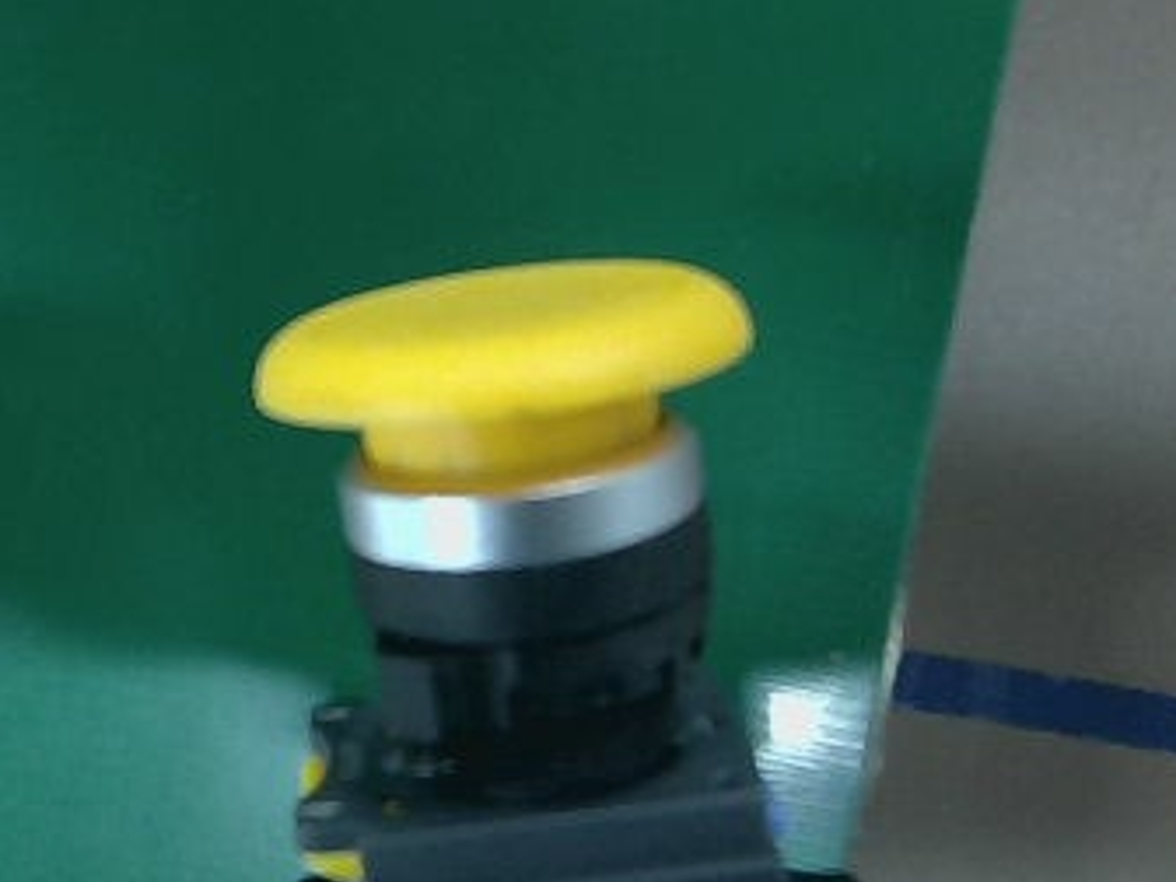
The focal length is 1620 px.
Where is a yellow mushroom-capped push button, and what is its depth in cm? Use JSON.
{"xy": [495, 376], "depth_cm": 12.8}
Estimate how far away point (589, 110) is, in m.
0.184
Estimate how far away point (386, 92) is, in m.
0.184
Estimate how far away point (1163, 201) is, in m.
0.260
